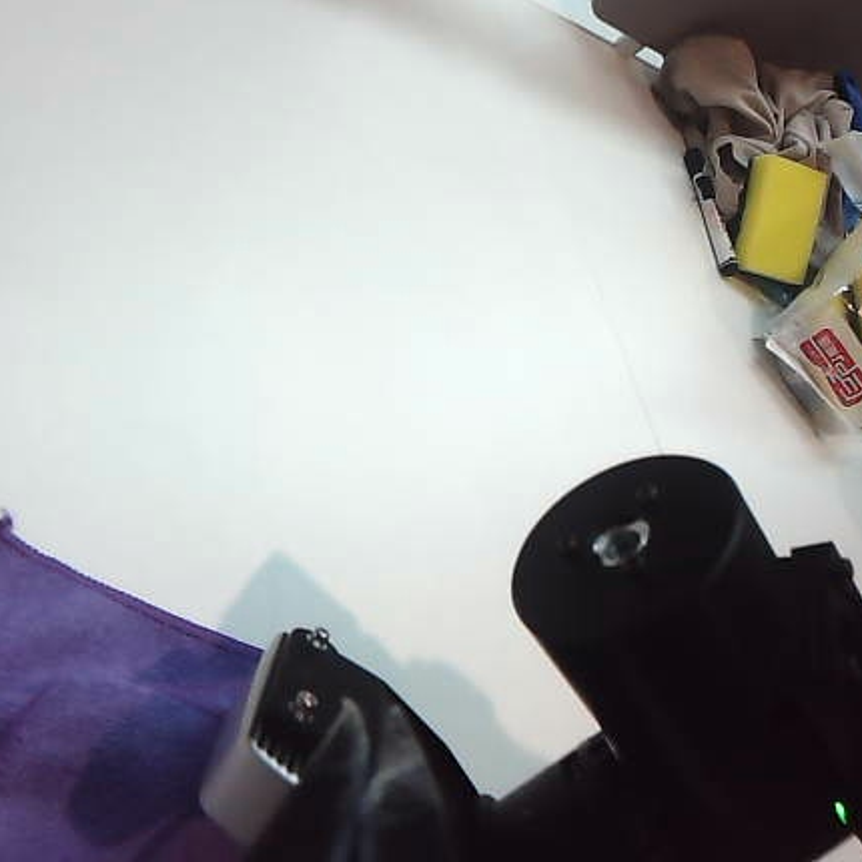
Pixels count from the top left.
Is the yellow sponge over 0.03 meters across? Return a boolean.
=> True
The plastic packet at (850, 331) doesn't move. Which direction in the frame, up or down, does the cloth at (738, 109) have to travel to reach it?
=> Down.
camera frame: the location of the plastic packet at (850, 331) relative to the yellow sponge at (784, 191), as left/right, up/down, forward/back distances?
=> 0.034 meters to the right, then 0.129 meters down, then 0.058 meters back.
